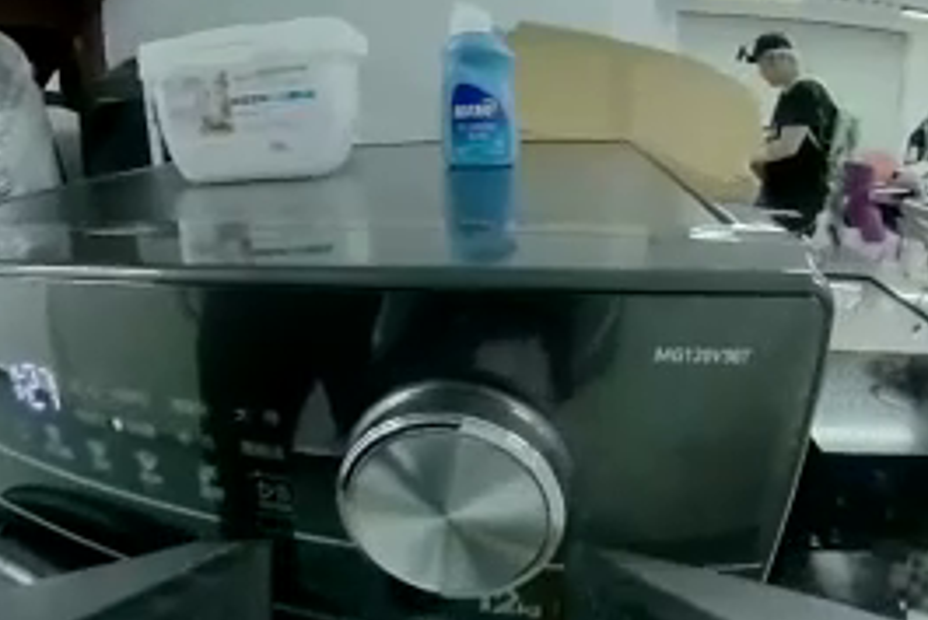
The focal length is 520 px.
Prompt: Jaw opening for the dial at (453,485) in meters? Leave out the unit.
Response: 0.06

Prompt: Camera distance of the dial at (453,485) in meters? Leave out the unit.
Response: 0.13

